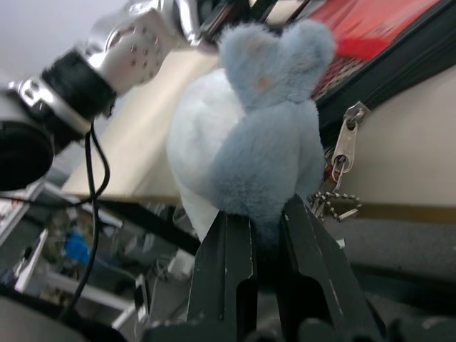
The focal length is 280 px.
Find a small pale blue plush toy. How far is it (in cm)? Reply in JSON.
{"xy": [243, 163], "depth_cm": 7.1}
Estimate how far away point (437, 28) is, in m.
0.14
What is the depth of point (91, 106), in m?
0.24
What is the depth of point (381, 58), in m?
0.15
